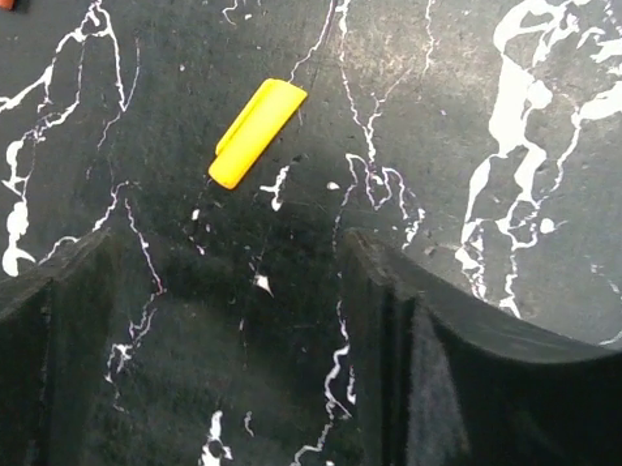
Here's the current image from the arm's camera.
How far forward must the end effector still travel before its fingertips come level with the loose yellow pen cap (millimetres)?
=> 51
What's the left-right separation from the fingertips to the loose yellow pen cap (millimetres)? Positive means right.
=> 8
